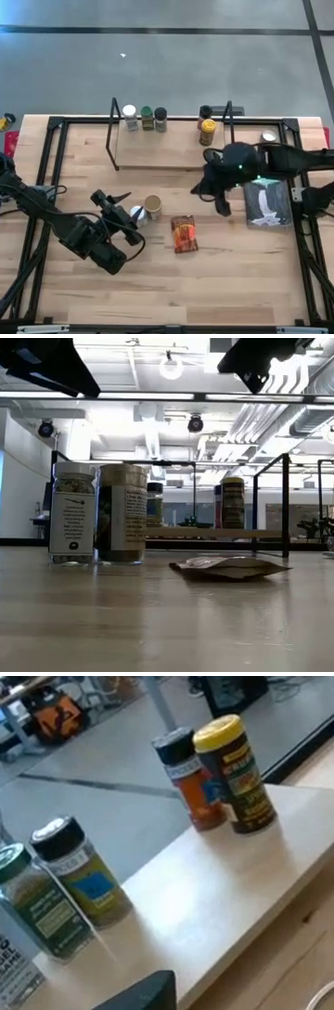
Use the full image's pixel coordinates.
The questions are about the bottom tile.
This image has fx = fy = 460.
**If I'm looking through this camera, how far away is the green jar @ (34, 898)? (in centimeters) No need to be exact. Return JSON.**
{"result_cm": 39}

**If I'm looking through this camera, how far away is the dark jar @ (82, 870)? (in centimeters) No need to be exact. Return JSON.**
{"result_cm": 41}

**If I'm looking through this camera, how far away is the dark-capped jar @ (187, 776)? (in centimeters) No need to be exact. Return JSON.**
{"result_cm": 48}

